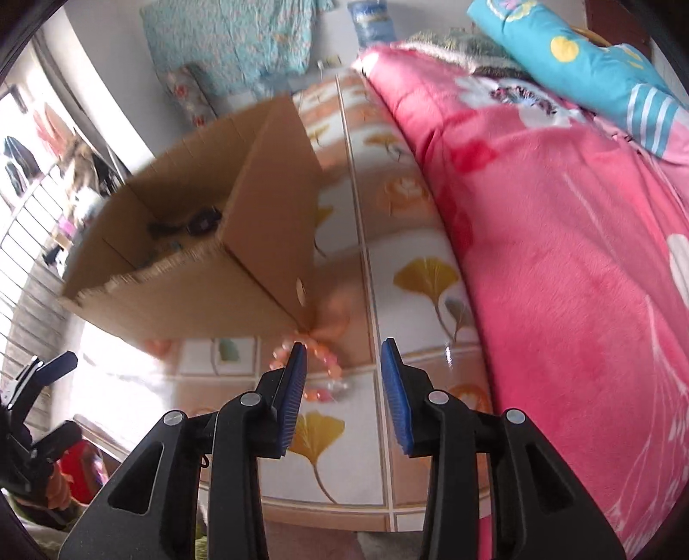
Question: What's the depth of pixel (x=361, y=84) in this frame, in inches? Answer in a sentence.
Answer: It's about 16.7in away.

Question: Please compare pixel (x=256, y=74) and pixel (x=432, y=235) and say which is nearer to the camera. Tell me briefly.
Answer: Should be pixel (x=432, y=235).

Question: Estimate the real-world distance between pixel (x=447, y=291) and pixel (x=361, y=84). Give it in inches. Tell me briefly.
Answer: About 18.9in apart.

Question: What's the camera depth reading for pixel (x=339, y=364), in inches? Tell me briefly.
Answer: Around 7.0in.

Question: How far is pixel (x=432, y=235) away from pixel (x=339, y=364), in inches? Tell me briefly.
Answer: Approximately 4.9in.

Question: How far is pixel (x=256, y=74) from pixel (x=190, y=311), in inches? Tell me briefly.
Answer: roughly 79.3in

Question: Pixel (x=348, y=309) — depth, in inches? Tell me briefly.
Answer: Around 7.8in.

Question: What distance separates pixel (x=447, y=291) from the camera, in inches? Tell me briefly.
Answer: 7.0in or so.

